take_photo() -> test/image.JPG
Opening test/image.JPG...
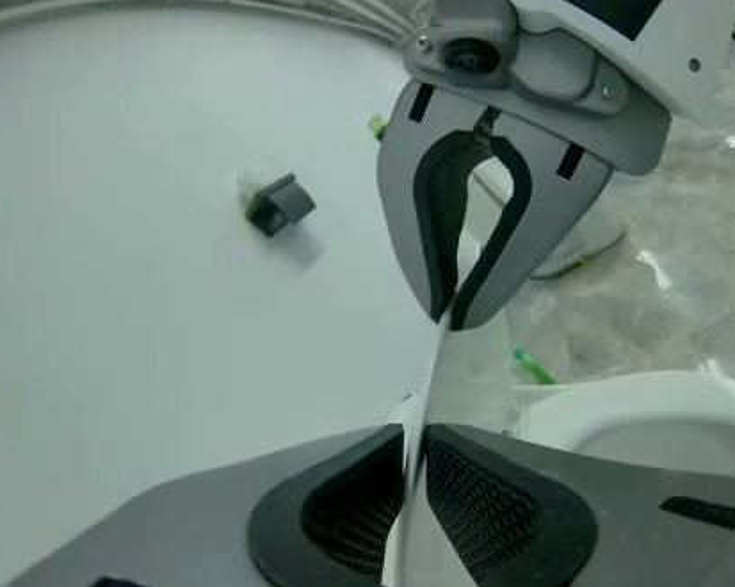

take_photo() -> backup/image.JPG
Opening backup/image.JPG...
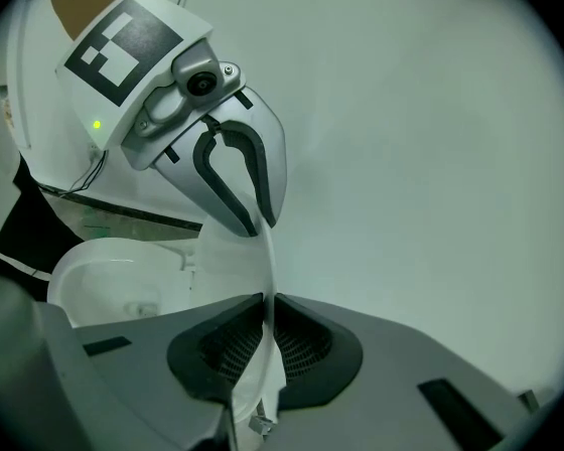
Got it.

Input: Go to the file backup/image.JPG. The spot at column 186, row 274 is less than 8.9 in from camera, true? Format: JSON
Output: {"answer": false}
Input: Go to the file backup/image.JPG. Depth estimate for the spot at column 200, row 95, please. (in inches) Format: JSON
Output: {"answer_in": 2.6}
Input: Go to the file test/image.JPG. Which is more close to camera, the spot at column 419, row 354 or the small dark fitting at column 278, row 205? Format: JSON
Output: {"answer": "small dark fitting at column 278, row 205"}
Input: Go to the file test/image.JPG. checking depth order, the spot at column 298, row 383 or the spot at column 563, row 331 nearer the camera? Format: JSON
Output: {"answer": "spot at column 298, row 383"}
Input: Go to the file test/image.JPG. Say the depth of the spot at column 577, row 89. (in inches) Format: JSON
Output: {"answer_in": 2.2}
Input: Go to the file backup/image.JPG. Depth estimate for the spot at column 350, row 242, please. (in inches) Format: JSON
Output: {"answer_in": 18.5}
